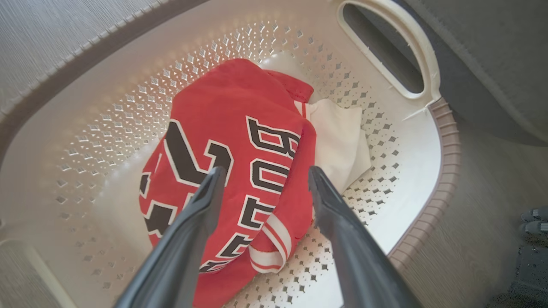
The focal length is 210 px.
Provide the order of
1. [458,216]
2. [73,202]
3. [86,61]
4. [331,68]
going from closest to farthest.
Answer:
1. [86,61]
2. [73,202]
3. [331,68]
4. [458,216]

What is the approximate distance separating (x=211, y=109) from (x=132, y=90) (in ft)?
0.214

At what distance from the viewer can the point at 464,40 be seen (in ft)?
0.677

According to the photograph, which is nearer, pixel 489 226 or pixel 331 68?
pixel 331 68

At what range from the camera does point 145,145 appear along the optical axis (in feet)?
0.668

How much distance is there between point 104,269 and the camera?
0.523 ft

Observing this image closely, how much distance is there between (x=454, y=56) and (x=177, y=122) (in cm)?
29.8

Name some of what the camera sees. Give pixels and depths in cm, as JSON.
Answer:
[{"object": "basket", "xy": [106, 111], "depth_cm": 16.6}, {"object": "jersey", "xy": [240, 128], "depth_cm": 18.5}]

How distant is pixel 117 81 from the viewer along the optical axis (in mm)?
158

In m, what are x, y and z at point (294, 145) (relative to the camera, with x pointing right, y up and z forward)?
(0.021, 0.002, 0.193)

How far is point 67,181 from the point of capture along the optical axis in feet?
0.532

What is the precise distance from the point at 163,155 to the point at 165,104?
0.201ft

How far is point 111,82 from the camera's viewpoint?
15.6cm

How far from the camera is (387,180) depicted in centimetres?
19.9

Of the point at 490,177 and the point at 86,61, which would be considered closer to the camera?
the point at 86,61

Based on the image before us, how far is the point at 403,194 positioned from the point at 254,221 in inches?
4.90

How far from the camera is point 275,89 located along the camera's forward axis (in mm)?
212

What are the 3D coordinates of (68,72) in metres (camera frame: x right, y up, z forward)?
(-0.133, 0.049, 0.132)
